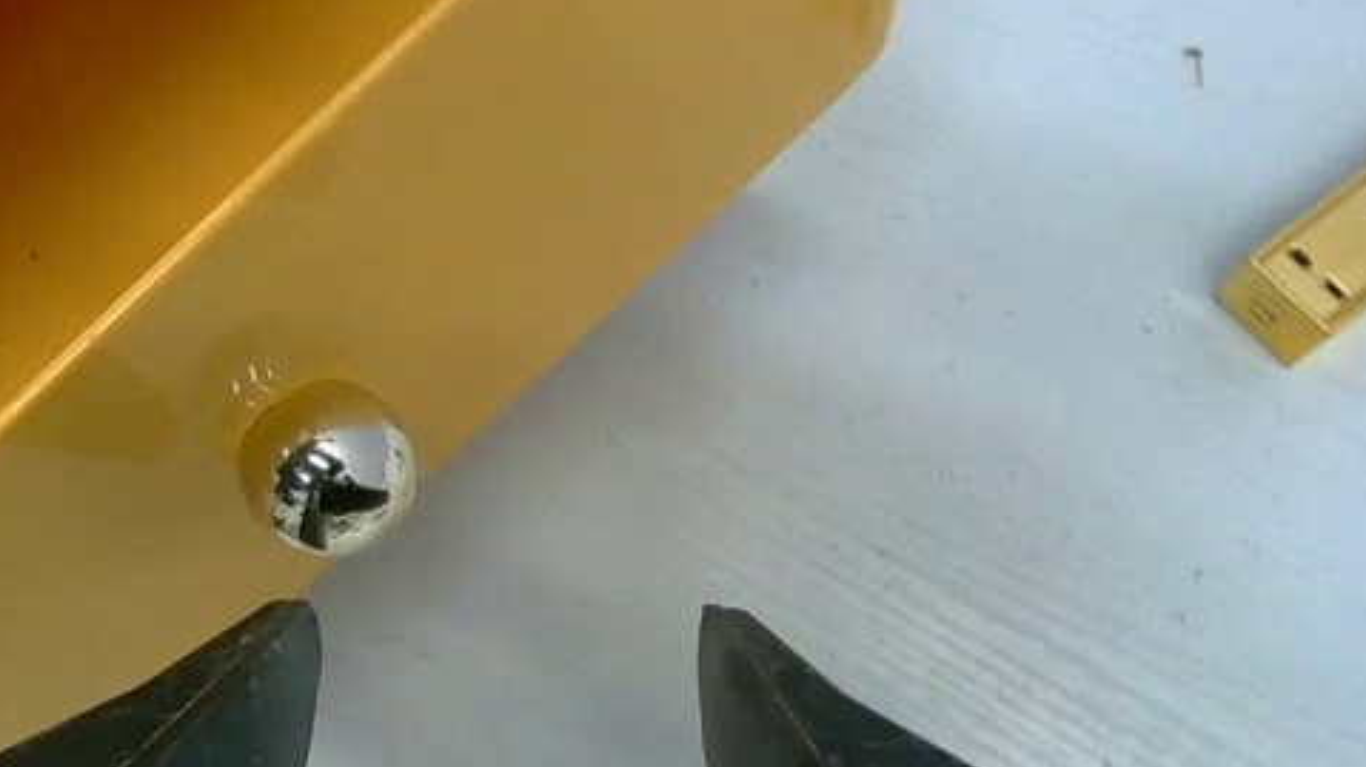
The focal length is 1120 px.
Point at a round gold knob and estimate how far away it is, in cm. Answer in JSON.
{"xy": [326, 463], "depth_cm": 12.9}
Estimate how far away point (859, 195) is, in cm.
27.6
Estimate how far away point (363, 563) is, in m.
0.293
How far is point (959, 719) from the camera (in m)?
0.248
